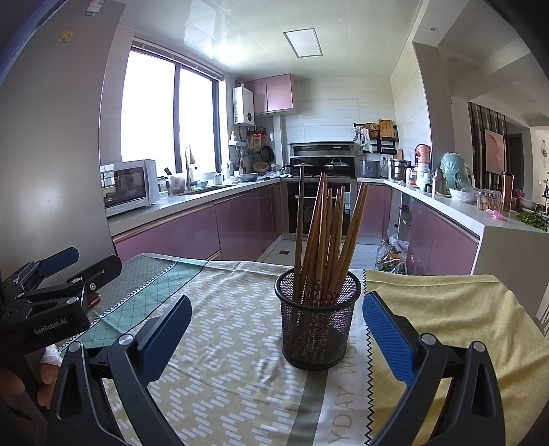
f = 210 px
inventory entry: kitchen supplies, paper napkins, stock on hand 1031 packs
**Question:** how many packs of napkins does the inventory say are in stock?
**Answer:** the inventory lists 1031 packs of napkins.

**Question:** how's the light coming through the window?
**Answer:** very bright, washed out to white

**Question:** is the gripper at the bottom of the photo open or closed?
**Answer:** it's open, with its two fingers spread wide apart.

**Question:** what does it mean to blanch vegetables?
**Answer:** boil them briefly, then cool in ice water

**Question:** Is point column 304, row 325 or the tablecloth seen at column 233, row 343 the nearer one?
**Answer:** point column 304, row 325

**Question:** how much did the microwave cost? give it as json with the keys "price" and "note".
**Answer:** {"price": null, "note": "can't tell the price from a photo"}

